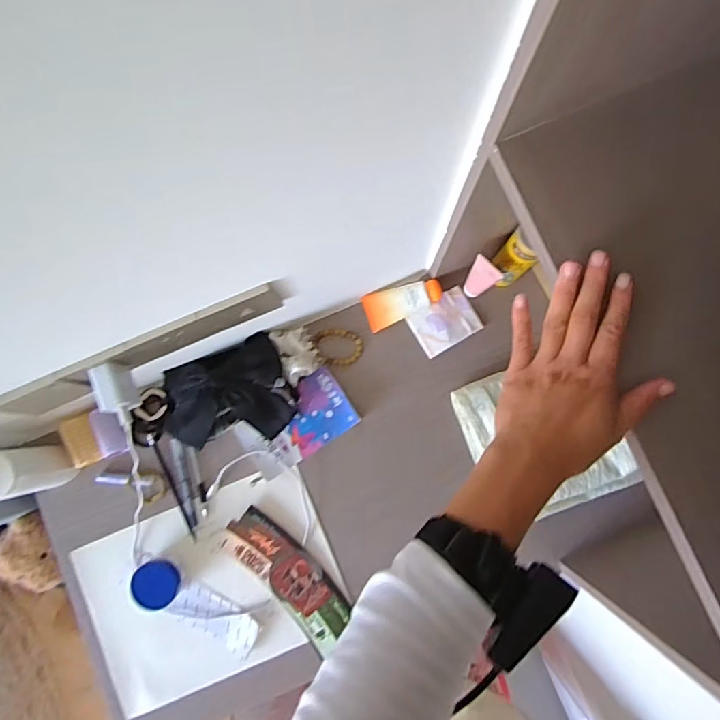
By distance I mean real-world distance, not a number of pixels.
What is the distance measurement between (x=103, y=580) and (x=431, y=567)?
63.3 centimetres

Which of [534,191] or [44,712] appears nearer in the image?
[534,191]

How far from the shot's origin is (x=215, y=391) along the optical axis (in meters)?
0.71

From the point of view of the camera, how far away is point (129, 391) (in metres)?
0.59

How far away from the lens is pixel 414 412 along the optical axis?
2.536 feet

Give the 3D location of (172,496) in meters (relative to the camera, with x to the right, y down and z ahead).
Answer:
(-0.279, 0.203, 0.751)

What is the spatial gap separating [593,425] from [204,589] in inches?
24.59

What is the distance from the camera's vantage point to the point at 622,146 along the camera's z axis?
0.39m

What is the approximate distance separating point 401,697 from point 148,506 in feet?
1.91

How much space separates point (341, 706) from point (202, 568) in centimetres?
55.4

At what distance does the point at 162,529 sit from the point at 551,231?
664mm

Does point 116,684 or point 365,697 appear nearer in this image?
point 365,697

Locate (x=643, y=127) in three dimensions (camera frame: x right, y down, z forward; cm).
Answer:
(22.1, -18.1, 39.3)

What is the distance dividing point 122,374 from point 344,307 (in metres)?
0.33

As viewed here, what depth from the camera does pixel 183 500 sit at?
751 millimetres

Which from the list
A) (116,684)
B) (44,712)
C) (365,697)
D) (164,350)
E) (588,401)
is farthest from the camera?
(44,712)

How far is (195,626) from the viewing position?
73.6 cm

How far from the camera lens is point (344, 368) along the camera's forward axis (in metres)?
0.77

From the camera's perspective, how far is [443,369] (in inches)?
30.35

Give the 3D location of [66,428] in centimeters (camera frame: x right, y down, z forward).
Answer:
(-41.6, 9.7, 71.6)

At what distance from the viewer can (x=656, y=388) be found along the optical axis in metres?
0.35

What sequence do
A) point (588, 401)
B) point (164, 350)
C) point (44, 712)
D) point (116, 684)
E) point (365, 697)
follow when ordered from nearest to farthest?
point (365, 697) → point (588, 401) → point (164, 350) → point (116, 684) → point (44, 712)

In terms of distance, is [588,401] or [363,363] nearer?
[588,401]
